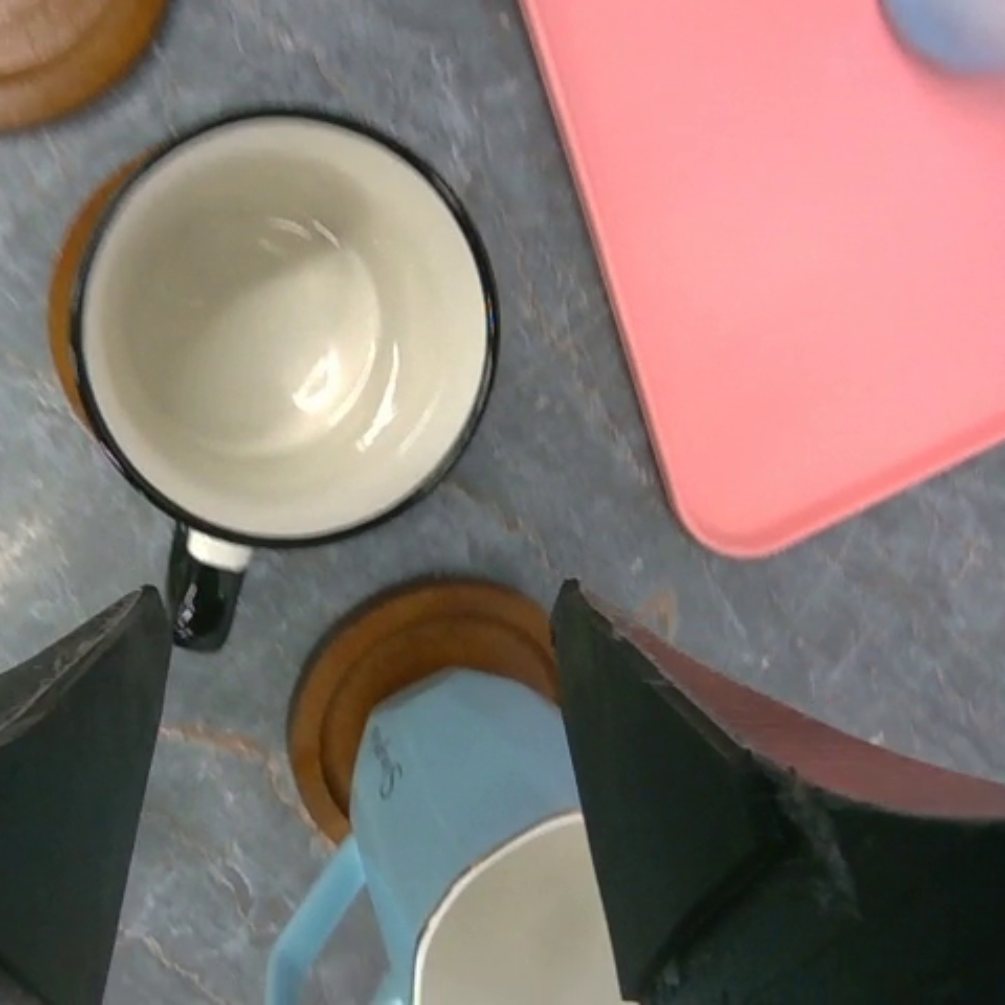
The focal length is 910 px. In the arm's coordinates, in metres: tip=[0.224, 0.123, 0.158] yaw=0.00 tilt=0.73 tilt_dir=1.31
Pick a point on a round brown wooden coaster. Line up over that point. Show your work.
Round brown wooden coaster: at (432, 627)
Spot straight below the gripper: (311, 543)
Offset right in the picture ≈ 0.056 m
Offset up in the picture ≈ -0.052 m
Picture right, in the arm's axes = (cos(yaw), sin(yaw)) = (cos(0.00), sin(0.00)) = (1.000, 0.000)
Picture up, in the arm's axes = (-sin(yaw), cos(yaw)) = (0.000, 1.000)
Move = offset right × picture right + offset up × picture up = 0.056 × (1.000, 0.000) + (-0.052) × (0.000, 1.000) = (0.056, -0.052) m
Goal = tip + move = (0.224, 0.123) + (0.056, -0.052) = (0.280, 0.071) m
Distance to move = √(0.056² + (-0.052)²) = 0.076 m
Lined up to begin with (within 0.02 m)? 0.076 ≥ 0.02, so no
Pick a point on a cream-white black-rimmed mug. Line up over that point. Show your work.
Cream-white black-rimmed mug: at (285, 302)
Spot straight below the gripper: (311, 543)
Offset right in the picture ≈ 0.008 m (measured parallel to the ground, though from here the point appears left of the landing spot)
Offset up in the picture ≈ 0.055 m
Picture right, in the arm's axes = (cos(yaw), sin(yaw)) = (cos(0.00), sin(0.00)) = (1.000, 0.000)
Picture up, in the arm's axes = (-sin(yaw), cos(yaw)) = (0.000, 1.000)
Move = offset right × picture right + offset up × picture up = 0.008 × (1.000, 0.000) + 0.055 × (0.000, 1.000) = (0.008, 0.055) m
Goal = tip + move = (0.224, 0.123) + (0.008, 0.055) = (0.232, 0.178) m
Distance to move = √(0.008² + 0.055²) = 0.056 m
Lined up to begin with (within 0.02 m)? 0.056 ≥ 0.02, so no
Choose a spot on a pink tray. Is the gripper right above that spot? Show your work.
Pink tray: at (882, 225)
Spot straight below the gripper: (311, 543)
Offset right in the picture ≈ 0.225 m
Offset up in the picture ≈ 0.085 m
Picture right, in the arm's axes = (cos(yaw), sin(yaw)) = (cos(0.00), sin(0.00)) = (1.000, 0.000)
Picture up, in the arm's axes = (-sin(yaw), cos(yaw)) = (0.000, 1.000)
Move = offset right × picture right + offset up × picture up = 0.225 × (1.000, 0.000) + 0.085 × (0.000, 1.000) = (0.225, 0.085) m
Goal = tip + move = (0.224, 0.123) + (0.225, 0.085) = (0.449, 0.208) m
Distance to move = √(0.225² + 0.085²) = 0.241 m
Lined up (within 0.02 m)? 0.241 ≥ 0.02, so no
